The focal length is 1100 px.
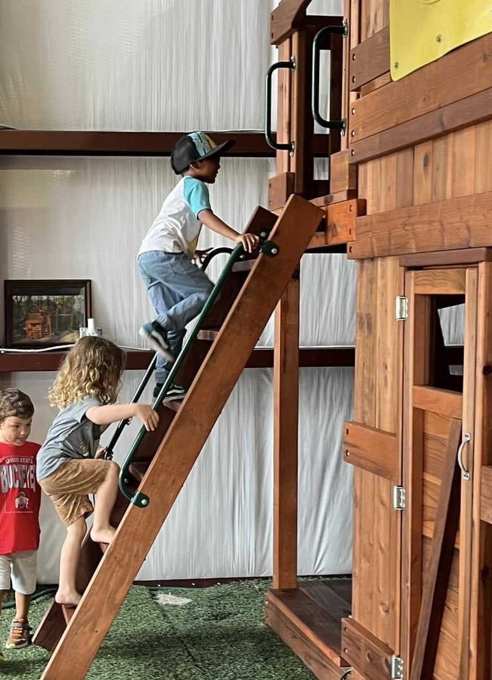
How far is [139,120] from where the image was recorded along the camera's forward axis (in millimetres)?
7328

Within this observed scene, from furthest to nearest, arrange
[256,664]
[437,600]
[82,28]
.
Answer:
[82,28]
[256,664]
[437,600]

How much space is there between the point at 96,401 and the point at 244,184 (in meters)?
2.44

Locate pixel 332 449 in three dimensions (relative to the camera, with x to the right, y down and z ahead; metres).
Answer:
(0.60, 0.77, 7.73)

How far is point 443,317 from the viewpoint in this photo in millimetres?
7616

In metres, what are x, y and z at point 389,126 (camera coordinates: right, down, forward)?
(0.61, -0.91, 4.65)

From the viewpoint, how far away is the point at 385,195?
4.80 m

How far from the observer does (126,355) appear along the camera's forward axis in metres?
7.13

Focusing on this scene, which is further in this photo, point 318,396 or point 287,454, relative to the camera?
point 318,396

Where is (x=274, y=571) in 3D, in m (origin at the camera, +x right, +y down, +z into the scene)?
(0.17, 1.38, 6.60)

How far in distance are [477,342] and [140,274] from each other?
12.5ft

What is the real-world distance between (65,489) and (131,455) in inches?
24.9

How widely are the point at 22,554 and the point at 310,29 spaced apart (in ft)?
10.6

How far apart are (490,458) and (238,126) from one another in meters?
4.22

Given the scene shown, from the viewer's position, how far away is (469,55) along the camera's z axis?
384cm

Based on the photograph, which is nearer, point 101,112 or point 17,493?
point 17,493

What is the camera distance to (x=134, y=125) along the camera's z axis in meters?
7.33

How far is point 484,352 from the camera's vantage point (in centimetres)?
375

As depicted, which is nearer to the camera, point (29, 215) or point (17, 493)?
point (17, 493)

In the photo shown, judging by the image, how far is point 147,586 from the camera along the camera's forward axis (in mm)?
7437

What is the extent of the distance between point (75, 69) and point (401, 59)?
3.41m

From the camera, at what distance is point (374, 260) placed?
4.93 meters

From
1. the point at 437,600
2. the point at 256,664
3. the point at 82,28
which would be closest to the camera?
the point at 437,600
